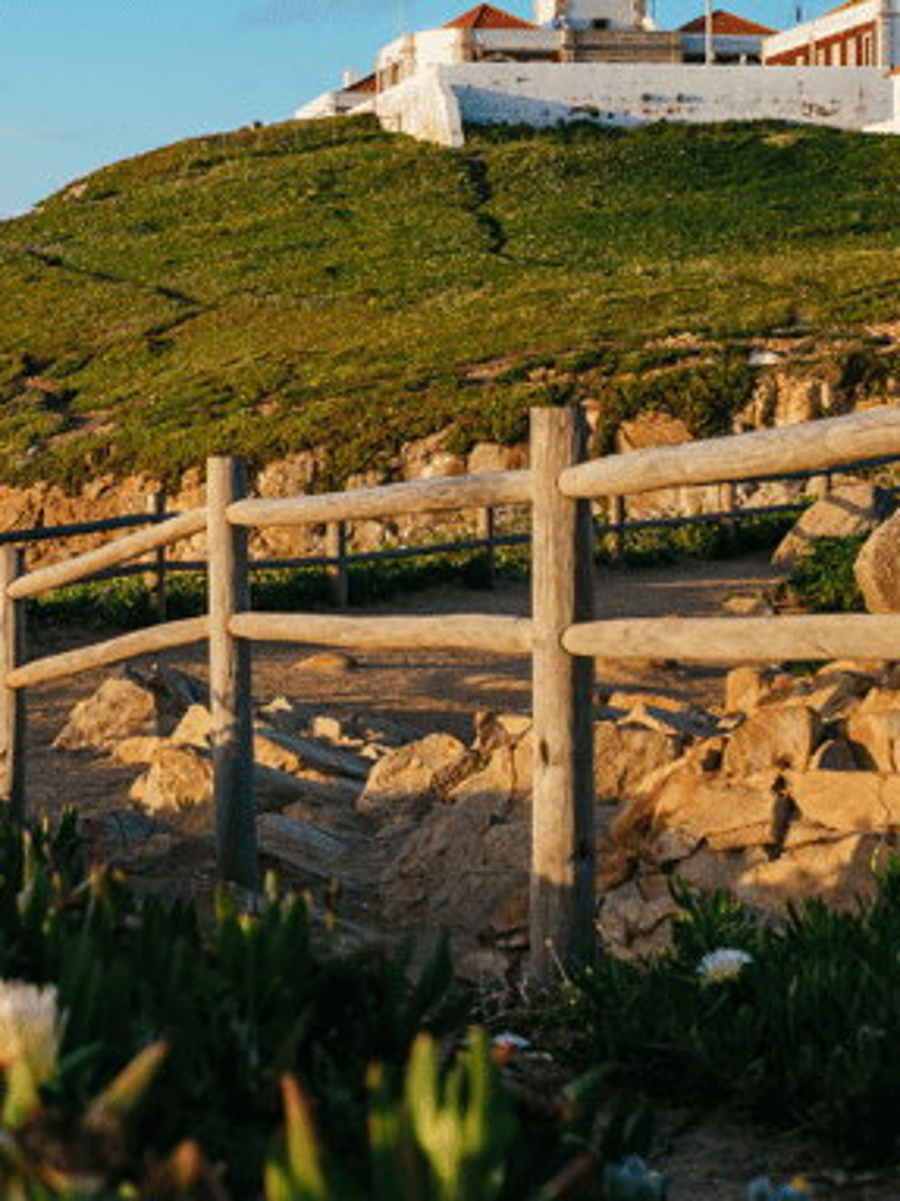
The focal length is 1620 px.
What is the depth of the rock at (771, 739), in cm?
560.5
